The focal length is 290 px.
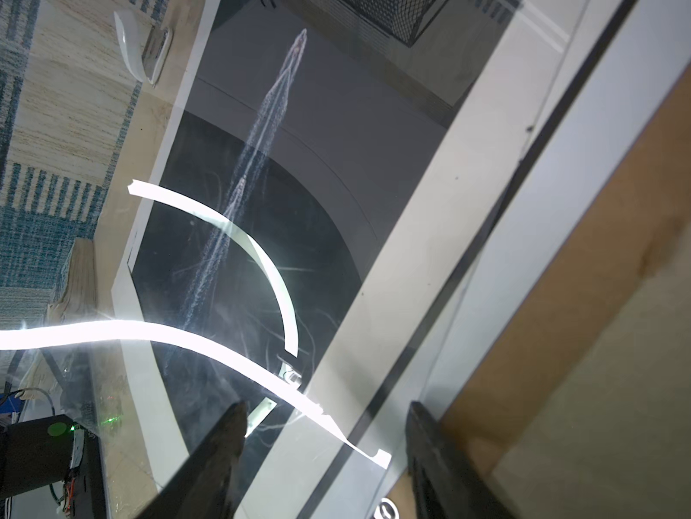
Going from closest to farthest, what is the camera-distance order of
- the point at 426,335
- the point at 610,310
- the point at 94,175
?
the point at 610,310, the point at 426,335, the point at 94,175

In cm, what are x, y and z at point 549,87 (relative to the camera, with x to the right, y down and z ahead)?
(5.7, -4.5, 8.6)

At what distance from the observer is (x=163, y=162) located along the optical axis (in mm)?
255

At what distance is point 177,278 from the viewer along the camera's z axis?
8.20 inches

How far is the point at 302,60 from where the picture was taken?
14.9 centimetres

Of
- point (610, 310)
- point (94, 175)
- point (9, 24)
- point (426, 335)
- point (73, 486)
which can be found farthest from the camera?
point (94, 175)

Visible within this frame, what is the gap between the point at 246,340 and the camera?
153 millimetres

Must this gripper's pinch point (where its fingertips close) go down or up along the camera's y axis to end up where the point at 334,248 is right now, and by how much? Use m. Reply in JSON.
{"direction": "up", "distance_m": 0.054}

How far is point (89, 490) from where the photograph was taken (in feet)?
0.873

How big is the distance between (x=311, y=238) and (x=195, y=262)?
0.108 meters

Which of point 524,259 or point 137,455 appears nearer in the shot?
point 524,259

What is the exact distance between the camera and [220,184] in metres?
0.184

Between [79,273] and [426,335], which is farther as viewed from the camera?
[79,273]

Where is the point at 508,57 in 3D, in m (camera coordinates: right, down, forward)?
(0.050, -0.058, 0.093)

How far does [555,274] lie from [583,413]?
32 mm

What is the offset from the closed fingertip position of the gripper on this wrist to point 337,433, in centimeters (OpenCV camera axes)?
(0.4, 1.3, 1.8)

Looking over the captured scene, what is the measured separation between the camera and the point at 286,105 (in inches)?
6.02

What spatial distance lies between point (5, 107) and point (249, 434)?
519 mm

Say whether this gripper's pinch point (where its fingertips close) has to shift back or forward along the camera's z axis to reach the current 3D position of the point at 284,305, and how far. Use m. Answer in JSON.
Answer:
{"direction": "forward", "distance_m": 0.043}

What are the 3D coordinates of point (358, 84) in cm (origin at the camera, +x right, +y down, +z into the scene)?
(0.5, -7.0, 12.5)

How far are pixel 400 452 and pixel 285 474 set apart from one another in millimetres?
58

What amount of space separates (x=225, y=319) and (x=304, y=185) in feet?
0.289

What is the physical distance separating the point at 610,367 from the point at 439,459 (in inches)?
1.78

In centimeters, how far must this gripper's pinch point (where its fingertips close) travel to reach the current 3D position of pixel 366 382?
2.2

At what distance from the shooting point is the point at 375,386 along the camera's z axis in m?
0.106

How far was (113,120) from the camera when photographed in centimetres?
42.2

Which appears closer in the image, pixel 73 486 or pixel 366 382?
pixel 366 382
